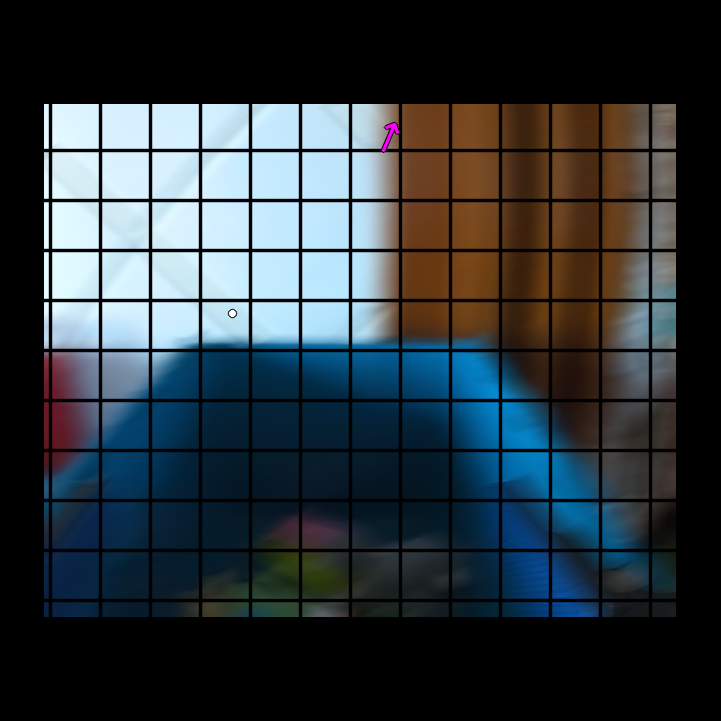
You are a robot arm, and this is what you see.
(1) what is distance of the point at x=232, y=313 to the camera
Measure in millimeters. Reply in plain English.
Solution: That's 776 millimeters.
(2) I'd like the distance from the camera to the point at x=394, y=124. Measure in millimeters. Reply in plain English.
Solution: That's 618 millimeters.
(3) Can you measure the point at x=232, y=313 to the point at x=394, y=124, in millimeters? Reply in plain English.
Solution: 427 millimeters
